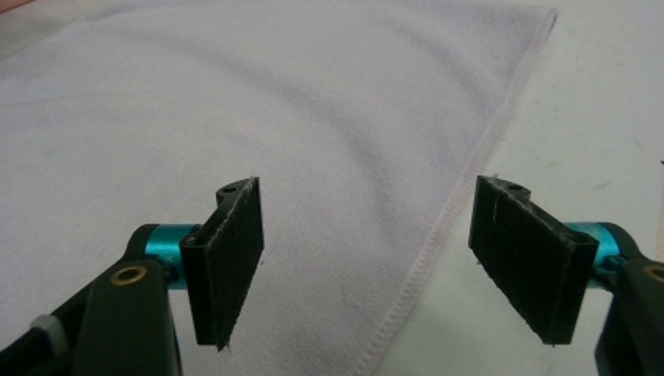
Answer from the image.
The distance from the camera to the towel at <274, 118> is 20.9 centimeters.
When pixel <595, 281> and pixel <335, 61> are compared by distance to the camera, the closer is pixel <595, 281>.
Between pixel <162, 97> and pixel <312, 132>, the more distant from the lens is pixel <162, 97>.
